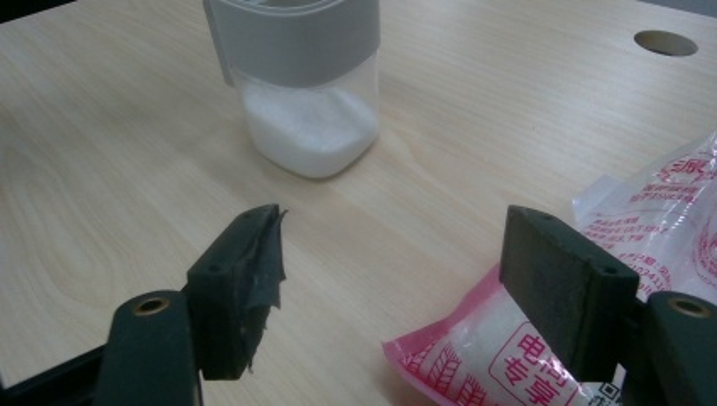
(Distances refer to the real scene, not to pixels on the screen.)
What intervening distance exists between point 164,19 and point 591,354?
468 millimetres

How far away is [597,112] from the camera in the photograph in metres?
0.269

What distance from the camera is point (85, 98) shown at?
300mm

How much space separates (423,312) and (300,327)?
0.058 metres

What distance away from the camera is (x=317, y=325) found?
6.74 inches

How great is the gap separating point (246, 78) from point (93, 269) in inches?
5.12

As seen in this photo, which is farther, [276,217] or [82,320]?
[82,320]

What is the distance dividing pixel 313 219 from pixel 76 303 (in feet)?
0.412

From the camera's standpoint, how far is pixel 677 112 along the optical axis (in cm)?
26.7

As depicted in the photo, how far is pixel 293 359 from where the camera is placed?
161 millimetres

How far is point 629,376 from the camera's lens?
0.210 feet

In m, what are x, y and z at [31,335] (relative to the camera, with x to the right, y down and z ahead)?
(-0.154, 0.063, 0.173)

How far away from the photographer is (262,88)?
188mm

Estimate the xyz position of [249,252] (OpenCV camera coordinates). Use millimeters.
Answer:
(-22, 10, 75)

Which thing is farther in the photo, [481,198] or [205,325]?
[481,198]

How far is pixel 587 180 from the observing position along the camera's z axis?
22.5 centimetres

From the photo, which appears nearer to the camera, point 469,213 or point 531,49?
point 469,213
